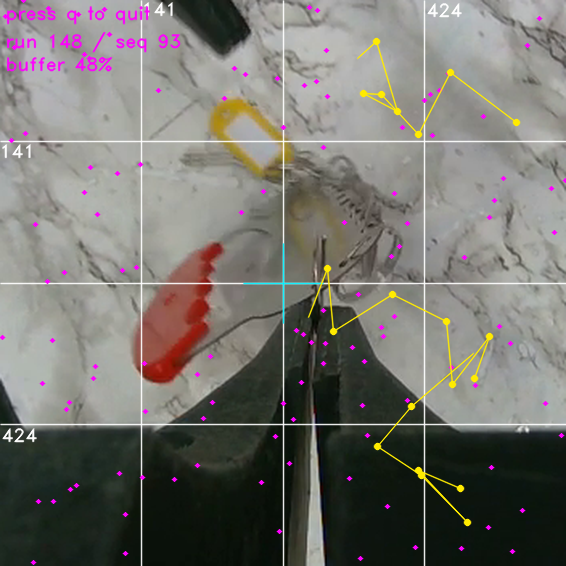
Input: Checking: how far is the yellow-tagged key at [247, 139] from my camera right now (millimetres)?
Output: Somewhere near 303 millimetres.
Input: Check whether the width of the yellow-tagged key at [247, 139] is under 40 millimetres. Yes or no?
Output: Yes.
